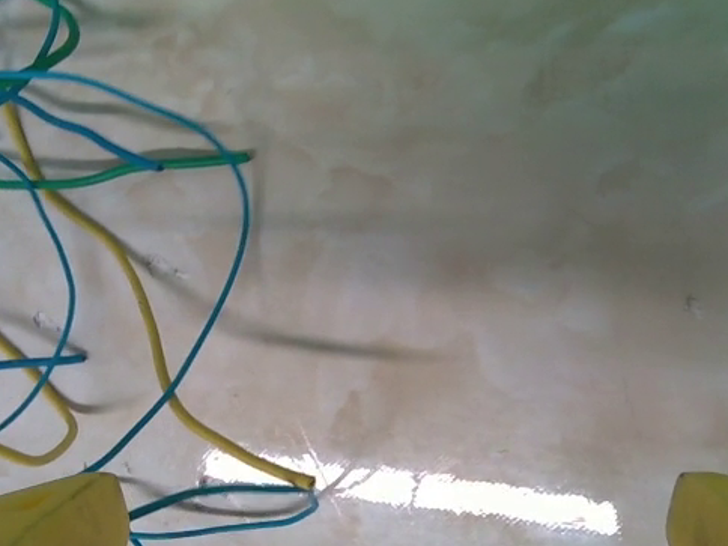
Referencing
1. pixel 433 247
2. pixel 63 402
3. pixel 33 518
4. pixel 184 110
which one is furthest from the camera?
pixel 63 402

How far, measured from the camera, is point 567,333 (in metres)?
0.150

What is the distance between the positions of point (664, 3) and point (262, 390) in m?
0.149

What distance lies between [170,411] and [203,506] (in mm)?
32

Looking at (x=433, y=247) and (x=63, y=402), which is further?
(x=63, y=402)

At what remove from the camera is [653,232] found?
141 mm

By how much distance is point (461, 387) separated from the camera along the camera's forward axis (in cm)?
16.0

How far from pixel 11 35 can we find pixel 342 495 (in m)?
0.184

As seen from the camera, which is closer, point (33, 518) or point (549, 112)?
point (33, 518)

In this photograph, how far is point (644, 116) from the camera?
14.0cm

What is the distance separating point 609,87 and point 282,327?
0.110 m

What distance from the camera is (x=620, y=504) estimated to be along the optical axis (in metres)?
0.148

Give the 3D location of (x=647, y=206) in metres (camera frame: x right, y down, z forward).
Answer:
(0.069, -0.016, 0.141)

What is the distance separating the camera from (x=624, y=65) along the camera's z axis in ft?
0.459

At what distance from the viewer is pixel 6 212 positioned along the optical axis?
20.9cm

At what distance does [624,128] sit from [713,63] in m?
0.024

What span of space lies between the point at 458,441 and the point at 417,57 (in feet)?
0.342

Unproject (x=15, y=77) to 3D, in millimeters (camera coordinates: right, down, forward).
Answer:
(-115, -65, 200)

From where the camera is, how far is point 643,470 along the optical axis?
14.6cm

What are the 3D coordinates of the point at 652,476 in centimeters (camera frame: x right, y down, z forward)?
(7.3, 5.2, 14.5)

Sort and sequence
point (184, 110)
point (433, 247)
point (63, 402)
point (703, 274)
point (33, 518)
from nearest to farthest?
point (33, 518) < point (703, 274) < point (433, 247) < point (184, 110) < point (63, 402)

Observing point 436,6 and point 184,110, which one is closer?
point 436,6

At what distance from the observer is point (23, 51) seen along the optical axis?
0.200m
